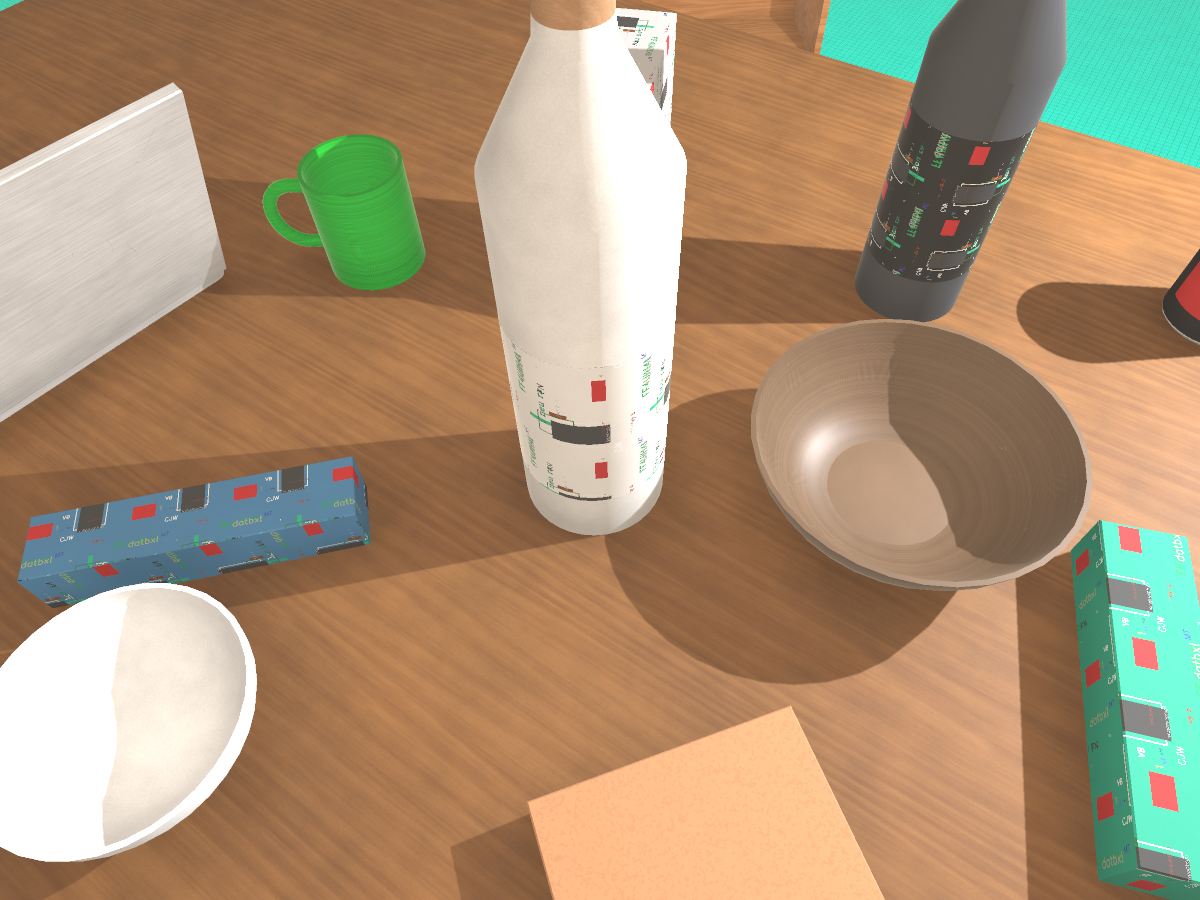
Given the bottle at (584, 265) and the mug at (359, 223), return the one farther from the camera.
(A) the mug
(B) the bottle

A

Range to the bowl at (920, 455)?
(A) 29.6 inches
(B) 20.6 inches

B

How far away from the viewer does the spot at pixel (333, 206) sit?
(A) 22.3 inches
(B) 75.3 inches
(C) 41.0 inches
(D) 138.4 inches

A

The spot at pixel (337, 33) is how far from the camera?
(A) 22.5 inches
(B) 14.9 inches
(C) 51.0 inches
(D) 33.9 inches

D

Check: the spot at pixel (478, 116) nearer than 14 inches to camera?
(A) No
(B) Yes

A

Camera distance of the spot at pixel (460, 742)?
(A) 16.8 inches
(B) 10.4 inches

A

In this picture, how far from the camera is the spot at pixel (1154, 353)?
(A) 33.6 inches
(B) 49.8 inches
(C) 15.3 inches
(D) 22.6 inches

D

